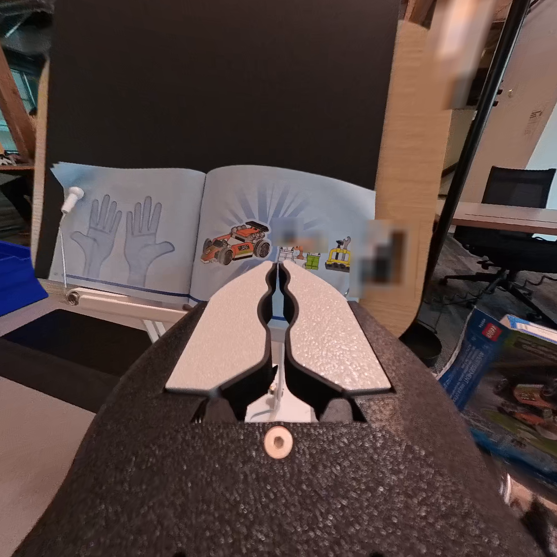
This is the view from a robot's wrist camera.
Does pixel 270,254 appear closer to the camera than pixel 170,98 in this picture? Return a boolean. -> True
Estimate the distance from the camera to the open pale-blue instruction booklet at 192,228. (in centimeters) -> 18.1 cm.
At what distance from the camera does pixel 170,17 appear? (in centimeters) -> 18.4 cm.
What's the depth to pixel 70,246? (in centimeters) -> 20.4 cm.
Checking: how far is pixel 33,405 from my camera right now? (in centimeters) -> 28.5 cm.
